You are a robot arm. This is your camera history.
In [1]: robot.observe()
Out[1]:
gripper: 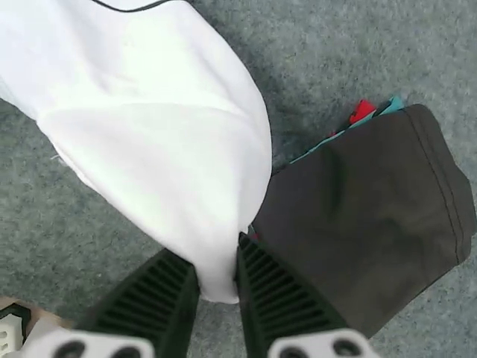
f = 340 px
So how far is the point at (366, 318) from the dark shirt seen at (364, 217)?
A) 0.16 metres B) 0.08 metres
B
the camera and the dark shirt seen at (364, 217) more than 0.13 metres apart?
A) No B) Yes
B
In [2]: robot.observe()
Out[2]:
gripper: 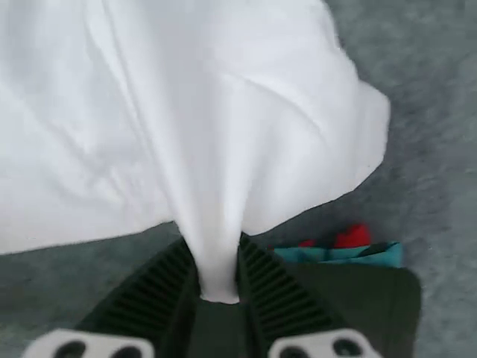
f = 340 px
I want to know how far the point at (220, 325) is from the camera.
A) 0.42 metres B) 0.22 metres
B
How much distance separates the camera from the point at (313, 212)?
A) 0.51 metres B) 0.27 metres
B
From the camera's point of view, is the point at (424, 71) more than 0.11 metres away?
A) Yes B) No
A
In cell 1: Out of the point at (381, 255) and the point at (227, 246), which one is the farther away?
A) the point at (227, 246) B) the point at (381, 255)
B
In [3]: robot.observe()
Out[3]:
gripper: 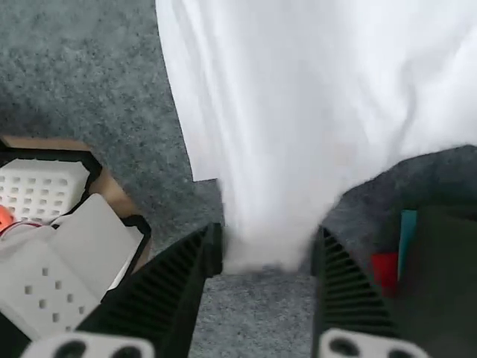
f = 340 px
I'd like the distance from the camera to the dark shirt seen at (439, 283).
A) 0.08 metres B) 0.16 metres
B
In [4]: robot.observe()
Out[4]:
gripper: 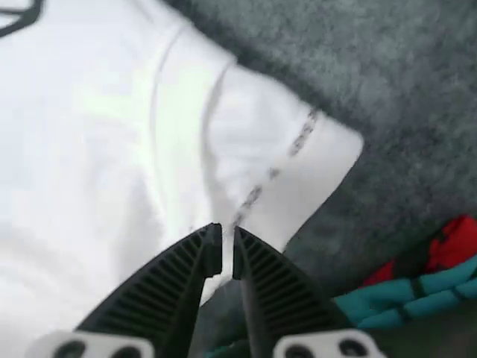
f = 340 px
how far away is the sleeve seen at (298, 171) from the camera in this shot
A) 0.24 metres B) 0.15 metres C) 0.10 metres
B
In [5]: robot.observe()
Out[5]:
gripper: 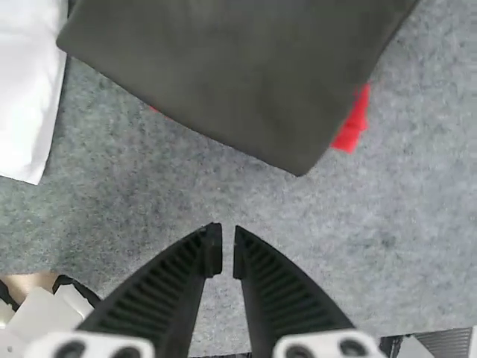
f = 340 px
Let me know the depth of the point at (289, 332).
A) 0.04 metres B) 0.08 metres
B
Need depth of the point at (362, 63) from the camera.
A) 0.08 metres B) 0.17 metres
B
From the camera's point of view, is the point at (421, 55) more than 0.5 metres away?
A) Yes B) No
B
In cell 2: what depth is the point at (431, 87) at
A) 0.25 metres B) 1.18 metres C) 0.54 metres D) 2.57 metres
A
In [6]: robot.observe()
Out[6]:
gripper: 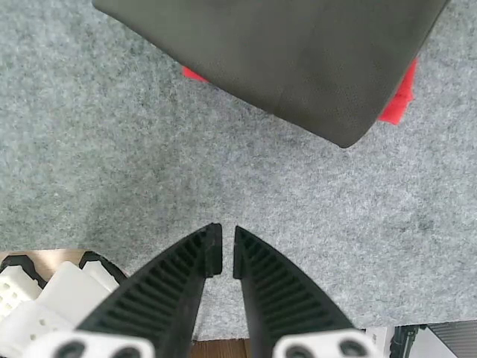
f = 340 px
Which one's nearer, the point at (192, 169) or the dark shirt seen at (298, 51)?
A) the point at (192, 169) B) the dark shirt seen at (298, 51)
B
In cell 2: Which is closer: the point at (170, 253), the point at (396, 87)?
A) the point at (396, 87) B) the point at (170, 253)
B
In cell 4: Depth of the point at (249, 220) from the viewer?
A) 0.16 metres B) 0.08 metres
A
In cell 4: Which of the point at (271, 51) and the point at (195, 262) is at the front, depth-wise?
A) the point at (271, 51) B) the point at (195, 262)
B
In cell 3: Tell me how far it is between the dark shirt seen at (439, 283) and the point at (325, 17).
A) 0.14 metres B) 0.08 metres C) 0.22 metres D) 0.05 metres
A
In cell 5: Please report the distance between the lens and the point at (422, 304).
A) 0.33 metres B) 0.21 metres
A
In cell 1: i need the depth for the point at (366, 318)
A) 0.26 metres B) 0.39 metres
A
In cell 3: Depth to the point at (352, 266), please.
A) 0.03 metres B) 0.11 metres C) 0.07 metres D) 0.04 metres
B
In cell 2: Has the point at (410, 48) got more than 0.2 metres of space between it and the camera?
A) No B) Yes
B
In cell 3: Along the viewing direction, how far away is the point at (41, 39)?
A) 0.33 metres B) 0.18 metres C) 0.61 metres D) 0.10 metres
B
